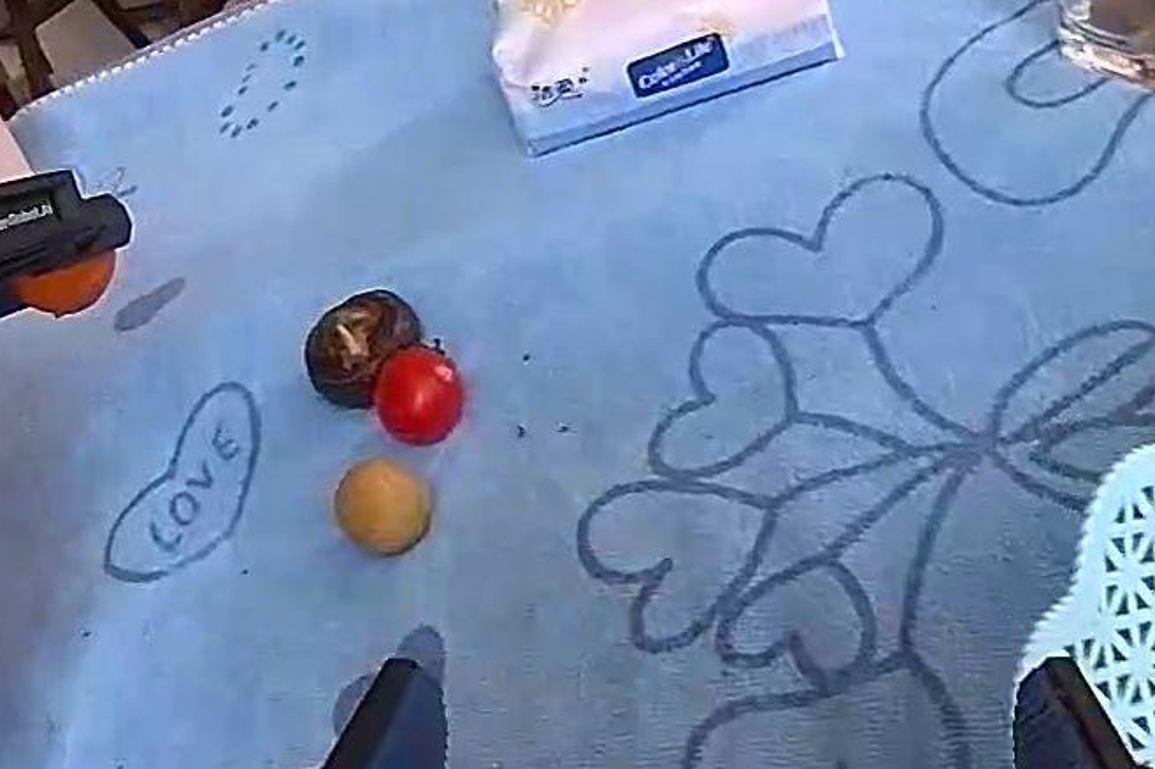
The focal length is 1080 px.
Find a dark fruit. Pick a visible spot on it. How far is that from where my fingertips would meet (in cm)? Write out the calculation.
Where the fingertips would meet: at (728, 704), depth ≈ 12.9 cm
Dark fruit: at (357, 337), depth ≈ 32.1 cm
Forward = object depth − fingertip depth = 32.1 − 12.9 = 19.2 cm
Right of the fingertips ≈ -11.3 cm
Down from the fingertips ≈ -5.8 cm
Total distance = √(forward² + right² + down²) = √(19.2² + (-11.3)² + (-5.8)²) = 23.0 cm
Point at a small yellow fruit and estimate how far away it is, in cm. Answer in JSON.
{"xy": [376, 503], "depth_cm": 27.6}
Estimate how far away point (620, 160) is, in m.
0.382
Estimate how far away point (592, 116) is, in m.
0.392
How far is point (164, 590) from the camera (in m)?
0.297
